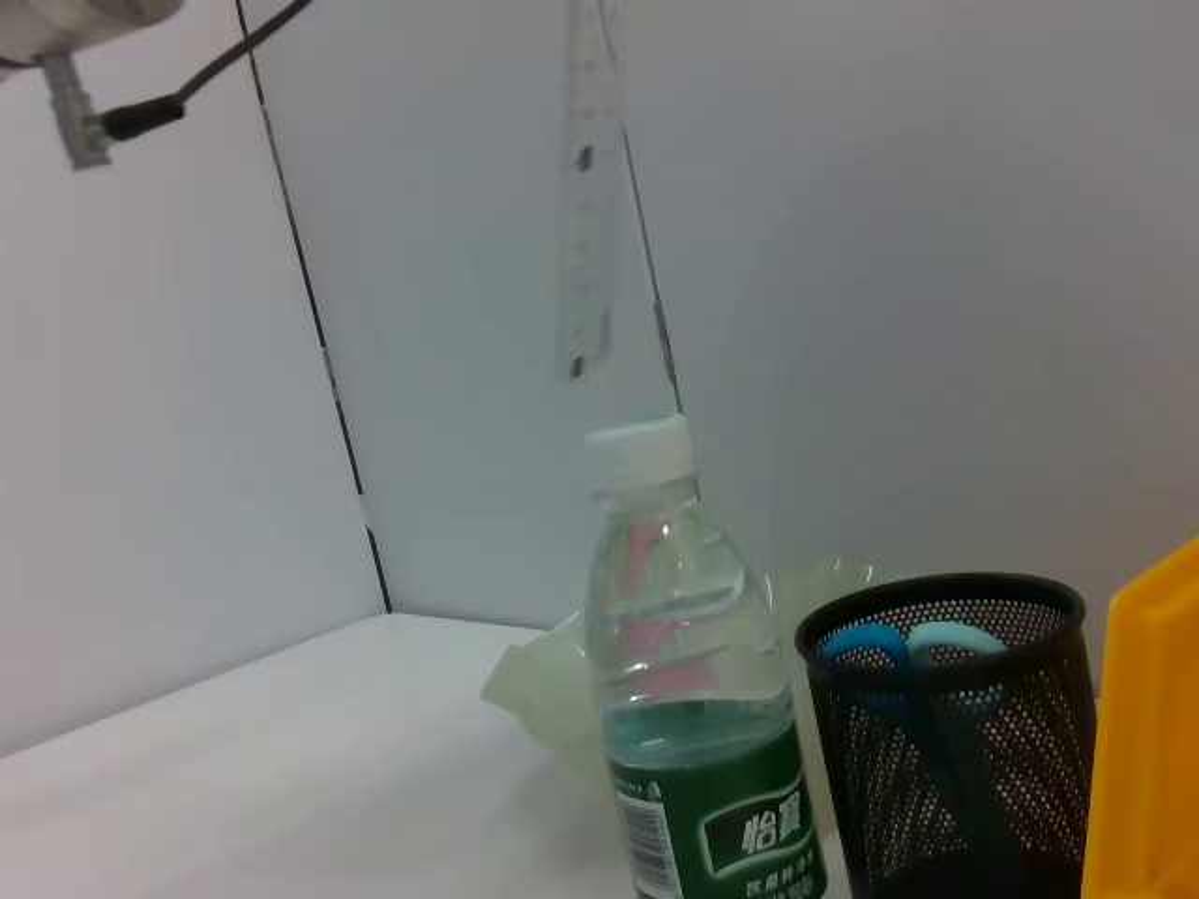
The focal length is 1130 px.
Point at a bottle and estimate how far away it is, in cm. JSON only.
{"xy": [694, 751], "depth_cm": 32.7}
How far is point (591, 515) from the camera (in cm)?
73.5
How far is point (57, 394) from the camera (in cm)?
81.7
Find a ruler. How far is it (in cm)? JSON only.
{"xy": [594, 188], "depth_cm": 65.7}
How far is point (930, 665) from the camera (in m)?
0.309
